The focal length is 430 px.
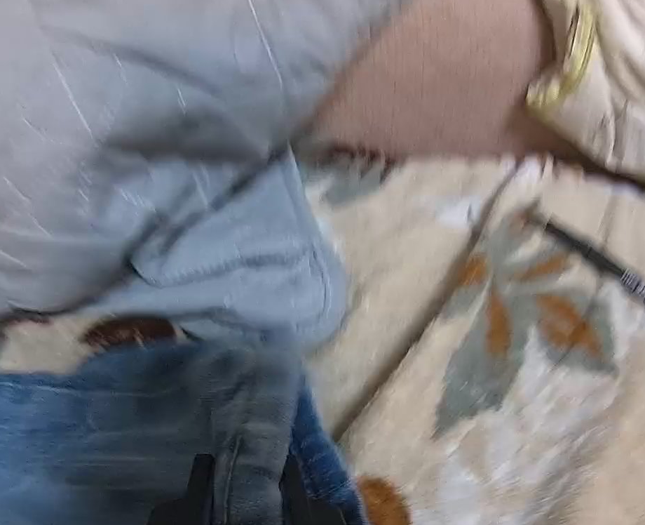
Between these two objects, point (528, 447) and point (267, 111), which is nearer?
point (528, 447)

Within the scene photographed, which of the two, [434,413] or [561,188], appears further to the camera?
[561,188]

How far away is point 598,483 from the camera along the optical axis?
0.490 ft

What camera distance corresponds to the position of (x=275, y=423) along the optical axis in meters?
0.124

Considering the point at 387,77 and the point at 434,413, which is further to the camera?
the point at 387,77

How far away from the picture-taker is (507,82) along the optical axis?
0.898 feet

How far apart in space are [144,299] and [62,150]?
0.085 metres

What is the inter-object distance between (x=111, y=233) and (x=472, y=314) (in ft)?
0.567

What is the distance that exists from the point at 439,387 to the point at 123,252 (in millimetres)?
151

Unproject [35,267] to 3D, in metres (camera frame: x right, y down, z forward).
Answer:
(-0.122, -0.003, 0.157)

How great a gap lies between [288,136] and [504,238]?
0.137 m

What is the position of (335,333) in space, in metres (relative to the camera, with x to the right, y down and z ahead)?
(0.006, 0.032, 0.198)

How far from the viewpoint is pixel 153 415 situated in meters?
0.127

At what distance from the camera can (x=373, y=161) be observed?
0.297 meters

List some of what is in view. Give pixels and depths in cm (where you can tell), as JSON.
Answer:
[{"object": "patterned blanket", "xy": [548, 420], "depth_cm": 17.2}, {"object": "jeans", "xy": [38, 455], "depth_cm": 11.9}, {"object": "thin black stick", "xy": [634, 278]}]

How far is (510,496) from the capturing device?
0.150 metres

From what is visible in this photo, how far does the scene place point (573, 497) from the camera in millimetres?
146

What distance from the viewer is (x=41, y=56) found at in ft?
0.439
